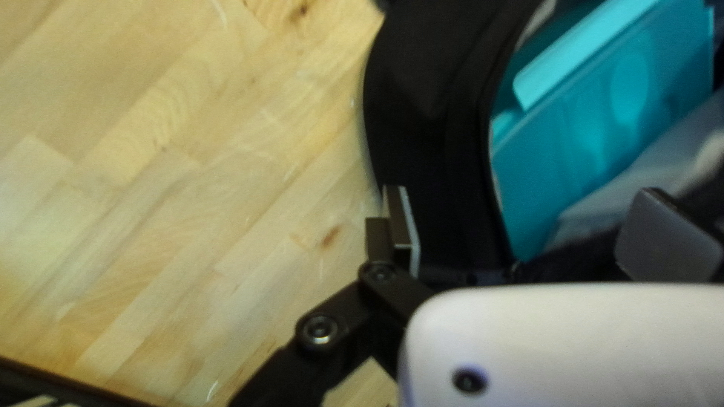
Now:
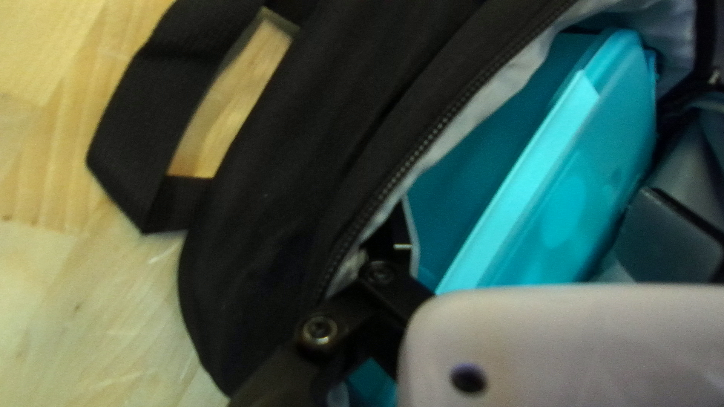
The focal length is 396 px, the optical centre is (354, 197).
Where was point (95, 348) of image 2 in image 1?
[251, 118]
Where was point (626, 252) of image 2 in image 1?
on the gripper
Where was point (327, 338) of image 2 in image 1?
on the gripper
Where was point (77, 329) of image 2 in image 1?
[248, 99]
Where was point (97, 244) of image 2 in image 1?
[276, 47]
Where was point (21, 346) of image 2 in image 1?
[221, 91]
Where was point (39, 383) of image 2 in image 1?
[218, 123]
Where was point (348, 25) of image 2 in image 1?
out of view
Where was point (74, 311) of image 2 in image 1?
[251, 84]
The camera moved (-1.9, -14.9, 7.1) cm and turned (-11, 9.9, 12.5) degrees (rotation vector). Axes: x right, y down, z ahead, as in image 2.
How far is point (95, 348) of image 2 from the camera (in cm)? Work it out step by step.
Same point in image 1: (251, 118)
Lens distortion: small
With the camera's turn undone = (251, 118) rotated by (11, -9.9, -12.5) degrees = (140, 63)
Parallax in y = 63 - 348 = -285 px
Pixels from centre = 63 - 197 = -134 px
Depth = (focal length * move down - pixels from centre * move ahead) / parallax = (396 * (-14.9) - (-134) * 7.1) / (-285) = (-5900.4 - (-951.4)) / (-285) = -4949 / (-285) = 17.4 cm
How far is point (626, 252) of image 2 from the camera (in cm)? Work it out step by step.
Same point in image 1: it moves with the camera, so can't triangulate
Estimated depth: about 15.4 cm
